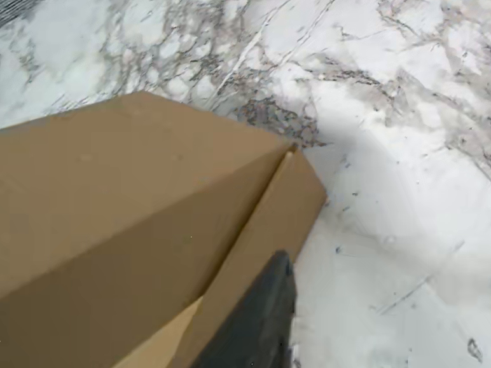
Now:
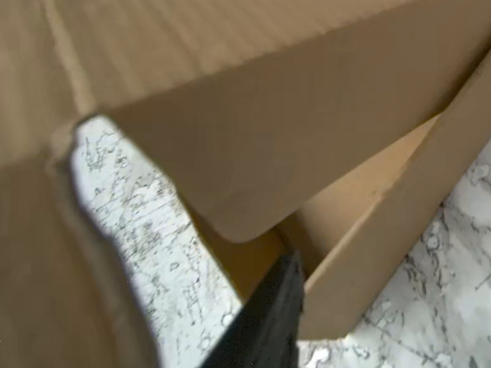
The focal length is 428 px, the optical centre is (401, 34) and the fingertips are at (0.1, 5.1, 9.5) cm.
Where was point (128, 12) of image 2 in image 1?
out of view
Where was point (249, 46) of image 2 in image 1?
[12, 282]
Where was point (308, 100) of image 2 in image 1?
[66, 315]
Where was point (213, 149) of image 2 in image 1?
out of view
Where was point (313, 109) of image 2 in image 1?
[72, 321]
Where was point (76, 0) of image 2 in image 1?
out of view
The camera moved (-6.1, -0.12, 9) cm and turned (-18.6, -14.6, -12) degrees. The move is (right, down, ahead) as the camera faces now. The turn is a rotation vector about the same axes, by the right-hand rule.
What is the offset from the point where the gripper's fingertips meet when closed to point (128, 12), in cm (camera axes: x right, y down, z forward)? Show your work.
Match in image 1: out of view, so can't triangulate
Depth ≈ 8.7 cm
Right of the camera = (x - centre x) * depth / focal length = (128 - 401) * 8.7 / 428 = -5.5 cm
Down from the camera = (y - centre y) * depth / focal length = (12 - 34) * 8.7 / 428 = -0.4 cm
Offset = (right, down, depth) - fingertips = (-5.5, -0.4, 8.7) - (0.1, 5.1, 9.5) = (-5.6, -5.5, -0.8) cm
Between the fingers? no
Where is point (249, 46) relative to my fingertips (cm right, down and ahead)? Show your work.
Match in image 1: (12, 282)
Lens distortion: small
Without the rotation = (12, 282) rotated by (18.6, 14.6, 12) degrees = (180, 44)
Shift in x = 180 - 249 = -69 px
Pixels from centre = 180 - 401 = -221 px
Depth = (focal length * move right - pixels from centre * move ahead) / shift = (428 * (-6.1) - (-221) * 9) / (-69) = (-2610.8 - (-1989)) / (-69) = -621.8 / (-69) = 9.0 cm
Right of the camera = (x - centre x) * depth / focal length = (249 - 401) * 9.0 / 428 = -3.2 cm
Down from the camera = (y - centre y) * depth / focal length = (46 - 34) * 9.0 / 428 = 0.3 cm
Offset = (right, down, depth) - fingertips = (-3.2, 0.3, 9.0) - (0.1, 5.1, 9.5) = (-3.3, -4.8, -0.5) cm
Between the fingers? no
